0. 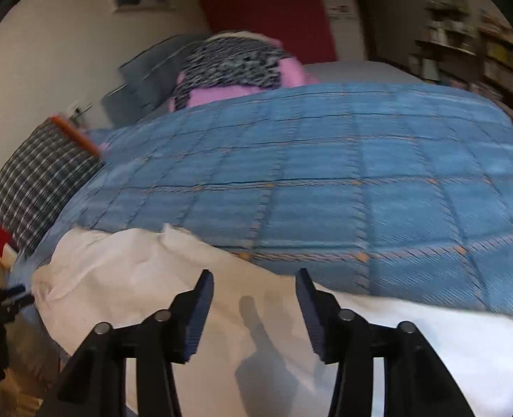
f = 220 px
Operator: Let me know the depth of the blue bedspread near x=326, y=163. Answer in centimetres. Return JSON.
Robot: {"answer_cm": 34.0}
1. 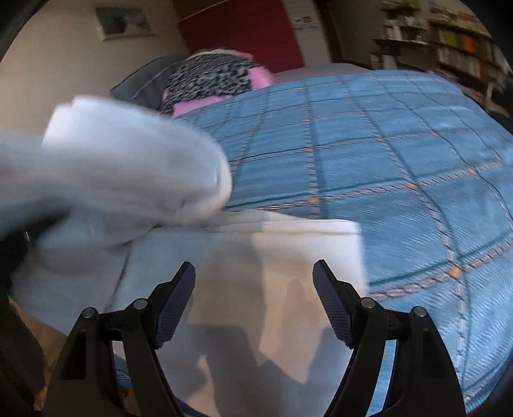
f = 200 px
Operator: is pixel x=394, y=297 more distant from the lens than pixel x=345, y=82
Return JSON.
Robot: {"answer": false}
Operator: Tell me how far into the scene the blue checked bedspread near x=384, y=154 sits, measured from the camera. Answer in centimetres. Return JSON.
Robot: {"answer_cm": 23.6}
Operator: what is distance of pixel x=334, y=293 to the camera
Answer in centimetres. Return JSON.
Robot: {"answer_cm": 8.0}
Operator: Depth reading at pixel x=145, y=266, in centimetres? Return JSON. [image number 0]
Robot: {"answer_cm": 25.6}
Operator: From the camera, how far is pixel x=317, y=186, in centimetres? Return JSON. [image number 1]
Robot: {"answer_cm": 23.8}
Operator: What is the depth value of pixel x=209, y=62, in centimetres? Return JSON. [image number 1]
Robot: {"answer_cm": 98.7}
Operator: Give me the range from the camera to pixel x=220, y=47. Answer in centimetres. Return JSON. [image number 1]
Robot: {"answer_cm": 177.1}
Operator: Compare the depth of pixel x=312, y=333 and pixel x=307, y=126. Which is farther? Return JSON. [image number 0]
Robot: {"answer": "pixel x=307, y=126"}
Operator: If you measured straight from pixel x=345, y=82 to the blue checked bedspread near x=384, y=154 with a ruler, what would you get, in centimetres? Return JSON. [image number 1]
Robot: {"answer_cm": 42.3}
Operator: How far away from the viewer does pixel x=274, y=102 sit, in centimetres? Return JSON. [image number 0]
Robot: {"answer_cm": 57.7}
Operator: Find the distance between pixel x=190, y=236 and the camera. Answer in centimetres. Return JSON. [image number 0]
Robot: {"answer_cm": 27.9}
